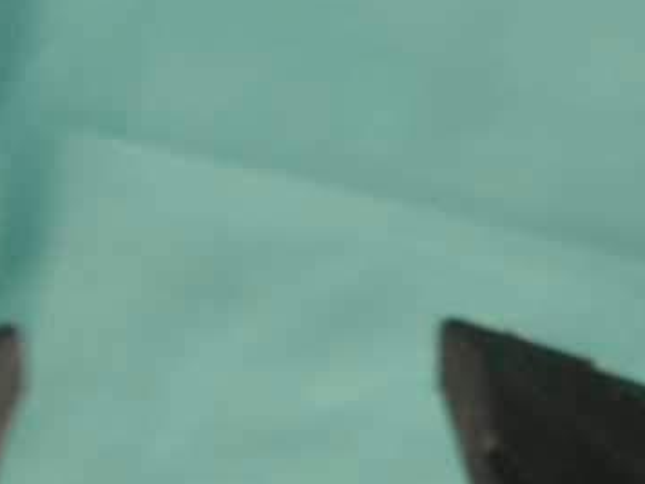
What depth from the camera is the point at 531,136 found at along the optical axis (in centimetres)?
40.5

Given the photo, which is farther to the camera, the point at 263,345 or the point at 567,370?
the point at 263,345

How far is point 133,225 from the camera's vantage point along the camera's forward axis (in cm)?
40.3

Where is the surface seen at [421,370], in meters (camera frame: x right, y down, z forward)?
(0.036, 0.046, 0.427)

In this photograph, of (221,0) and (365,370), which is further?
(365,370)

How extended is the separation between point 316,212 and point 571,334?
102 mm

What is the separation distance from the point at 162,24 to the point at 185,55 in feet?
0.041

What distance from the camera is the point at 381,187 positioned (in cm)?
40.6

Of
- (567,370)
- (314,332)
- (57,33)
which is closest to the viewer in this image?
(567,370)

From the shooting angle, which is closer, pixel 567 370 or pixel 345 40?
pixel 567 370

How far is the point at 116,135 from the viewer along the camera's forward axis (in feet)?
1.291

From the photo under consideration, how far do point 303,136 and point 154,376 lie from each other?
0.102 m

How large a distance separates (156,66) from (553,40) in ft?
0.427

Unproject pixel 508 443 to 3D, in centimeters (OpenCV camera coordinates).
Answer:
(2.1, 2.3, 13.4)

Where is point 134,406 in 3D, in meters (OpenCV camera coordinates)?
(-0.068, 0.060, 0.424)

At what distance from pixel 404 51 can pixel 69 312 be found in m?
0.146

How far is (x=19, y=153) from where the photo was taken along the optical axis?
0.392 metres

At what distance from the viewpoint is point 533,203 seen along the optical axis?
1.350ft

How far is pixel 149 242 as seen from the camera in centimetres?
40.5

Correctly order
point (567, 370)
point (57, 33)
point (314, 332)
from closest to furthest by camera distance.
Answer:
point (567, 370), point (57, 33), point (314, 332)

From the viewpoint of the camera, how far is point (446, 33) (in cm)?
39.3

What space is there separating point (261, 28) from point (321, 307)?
9.9cm

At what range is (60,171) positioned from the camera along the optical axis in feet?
1.297
